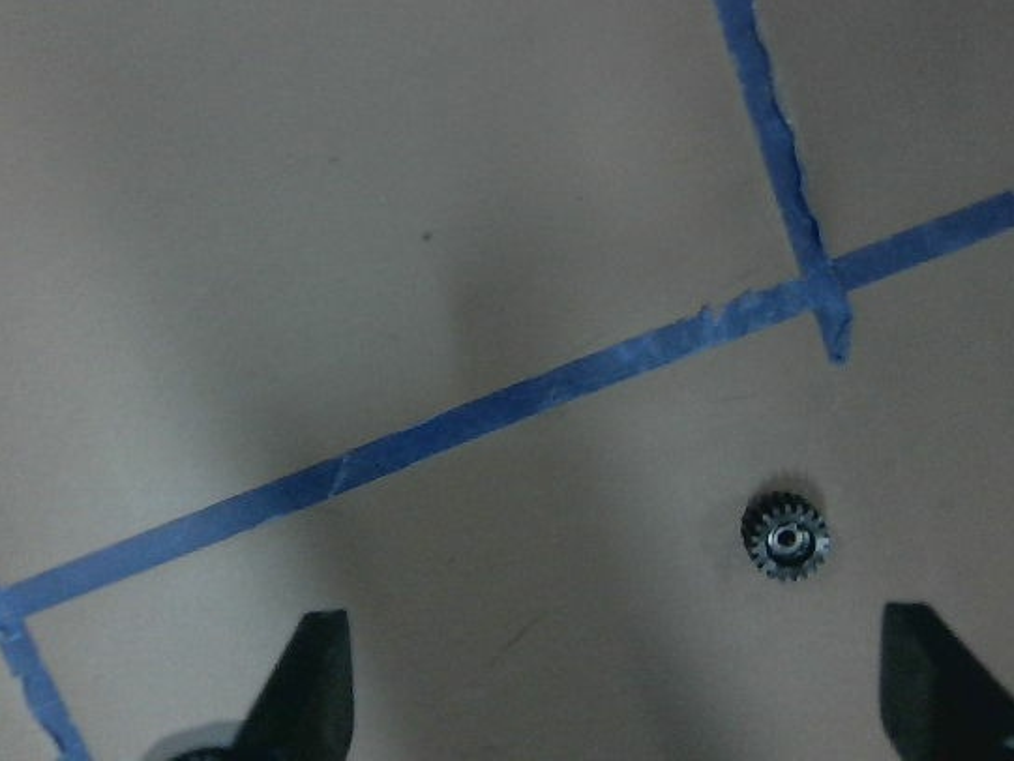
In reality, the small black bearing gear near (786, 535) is 26 millimetres wide.
